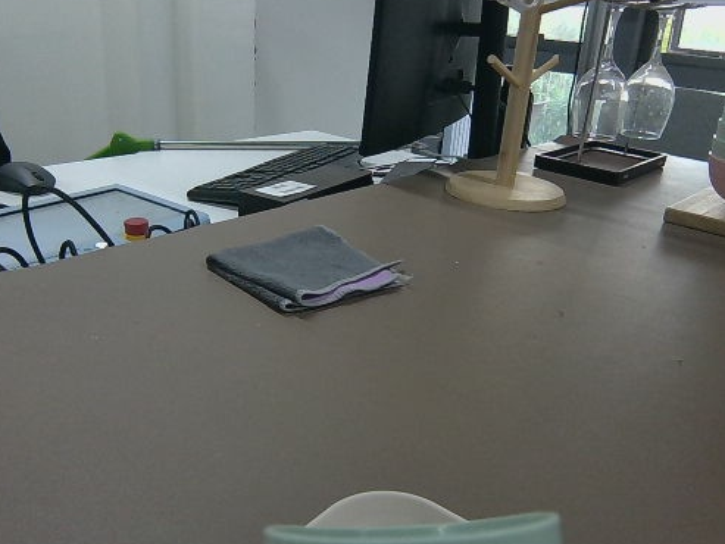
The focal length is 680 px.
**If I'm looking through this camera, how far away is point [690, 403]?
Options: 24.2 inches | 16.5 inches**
16.5 inches

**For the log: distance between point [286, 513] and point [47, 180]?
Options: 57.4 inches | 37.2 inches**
37.2 inches

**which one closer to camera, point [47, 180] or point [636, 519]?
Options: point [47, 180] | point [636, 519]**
point [636, 519]

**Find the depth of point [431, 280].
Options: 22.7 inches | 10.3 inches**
22.7 inches

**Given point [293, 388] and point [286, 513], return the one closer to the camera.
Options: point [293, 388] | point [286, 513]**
point [286, 513]

